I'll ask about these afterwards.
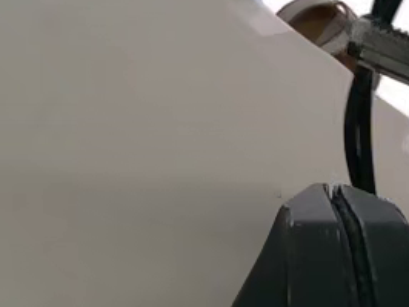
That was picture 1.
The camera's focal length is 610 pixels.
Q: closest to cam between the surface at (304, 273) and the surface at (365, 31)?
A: Should be the surface at (304, 273).
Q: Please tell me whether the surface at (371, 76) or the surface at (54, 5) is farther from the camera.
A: The surface at (54, 5) is deeper.
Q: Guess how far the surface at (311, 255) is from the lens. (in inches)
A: About 3 inches from the camera.
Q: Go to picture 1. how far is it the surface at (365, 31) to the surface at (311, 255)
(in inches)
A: I'd say 5 inches.
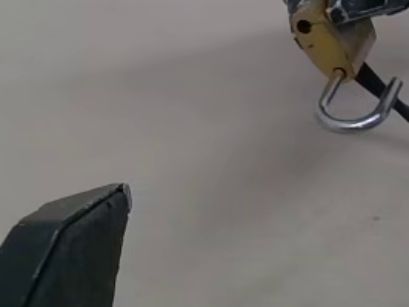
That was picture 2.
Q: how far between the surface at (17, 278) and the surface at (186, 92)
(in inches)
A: I get 9 inches.
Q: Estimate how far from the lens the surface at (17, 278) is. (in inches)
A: 3 inches, roughly.
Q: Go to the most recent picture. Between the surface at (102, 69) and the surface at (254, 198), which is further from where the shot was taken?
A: The surface at (102, 69) is deeper.
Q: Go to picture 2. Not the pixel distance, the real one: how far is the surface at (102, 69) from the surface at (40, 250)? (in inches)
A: Approximately 10 inches.
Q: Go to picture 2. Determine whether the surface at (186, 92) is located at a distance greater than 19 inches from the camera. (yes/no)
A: no
